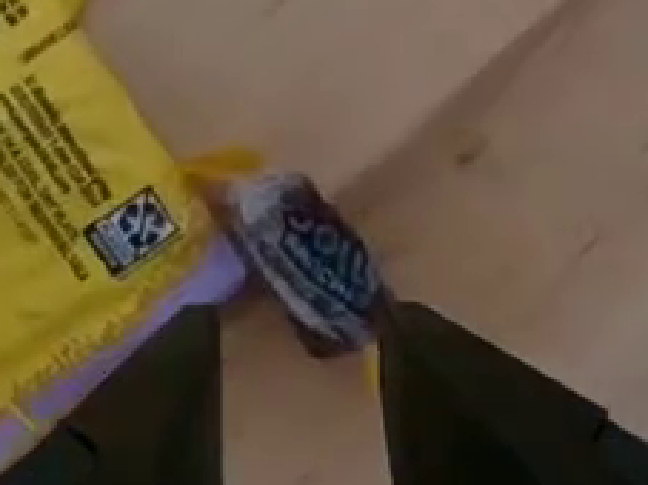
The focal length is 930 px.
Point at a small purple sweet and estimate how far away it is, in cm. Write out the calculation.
Location: (306, 255)
Edge pixels: (254, 180), (367, 341)
Span in the image = √((367 − 254)² + (341 − 180)²) = 197 px
True span ≈ 3.0 cm
Depth = focal length × true span / span in the image = 930 × 3.0 / 197 = 14.2 cm
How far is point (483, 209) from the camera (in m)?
0.150
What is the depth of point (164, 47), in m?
0.149
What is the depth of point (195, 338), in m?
0.094
